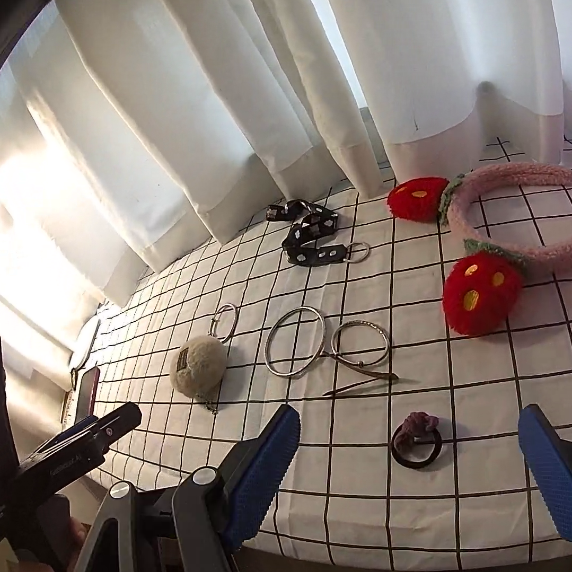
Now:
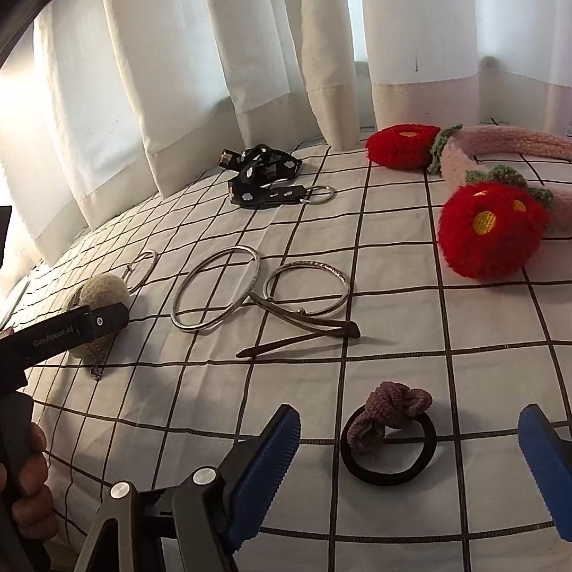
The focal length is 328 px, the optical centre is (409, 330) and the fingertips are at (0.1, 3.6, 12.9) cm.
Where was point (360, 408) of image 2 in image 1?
[399, 427]
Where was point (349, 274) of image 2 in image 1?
[388, 331]
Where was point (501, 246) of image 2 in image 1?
[482, 316]
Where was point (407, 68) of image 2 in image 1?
[409, 128]
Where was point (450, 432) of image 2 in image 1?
[451, 437]
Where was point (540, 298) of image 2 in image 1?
[515, 343]
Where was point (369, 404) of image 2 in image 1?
[404, 425]
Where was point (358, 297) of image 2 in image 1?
[395, 349]
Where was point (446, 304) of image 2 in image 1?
[451, 353]
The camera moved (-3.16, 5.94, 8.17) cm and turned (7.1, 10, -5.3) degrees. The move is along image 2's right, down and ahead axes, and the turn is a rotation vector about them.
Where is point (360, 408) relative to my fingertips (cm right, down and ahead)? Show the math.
In image 1: (399, 427)
Lens distortion: small
With the camera's turn undone = (399, 427) rotated by (-7.1, -10, 5.3) degrees = (327, 472)
Shift in y = 472 - 408 = 64 px
Pixels from centre = 472 - 330 = 142 px
Depth = (focal length * move down - pixels from centre * move ahead) / shift = (328 * 5.94 - 142 * 8.17) / 64 = (1948.32 - 1160.14) / 64 = 788.18 / 64 = 12.3 cm
Right of the camera = (x - centre x) * depth / focal length = (360 - 409) * 12.3 / 328 = -1.8 cm
Down from the camera = (y - centre y) * depth / focal length = (408 - 330) * 12.3 / 328 = 2.9 cm
Offset = (right, down, depth) - fingertips = (-1.8, 2.9, 12.3) - (0.1, 3.6, 12.9) = (-1.9, -0.7, -0.6) cm
If I closed now, would that point be between the fingertips? maybe
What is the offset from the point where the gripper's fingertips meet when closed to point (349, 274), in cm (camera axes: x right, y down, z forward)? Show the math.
In image 1: (388, 331)
Lens distortion: small
With the camera's turn undone = (388, 331) rotated by (-7.1, -10, 5.3) degrees = (327, 368)
Shift in y = 368 - 274 = 94 px
Pixels from centre = 368 - 330 = 38 px
Depth = (focal length * move down - pixels from centre * move ahead) / shift = (328 * 5.94 - 38 * 8.17) / 94 = (1948.32 - 310.46) / 94 = 1637.86 / 94 = 17.4 cm
Right of the camera = (x - centre x) * depth / focal length = (349 - 409) * 17.4 / 328 = -3.2 cm
Down from the camera = (y - centre y) * depth / focal length = (274 - 330) * 17.4 / 328 = -3.0 cm
Offset = (right, down, depth) - fingertips = (-3.2, -3.0, 17.4) - (0.1, 3.6, 12.9) = (-3.3, -6.6, 4.5) cm
If I closed now, would that point be between the fingertips? no
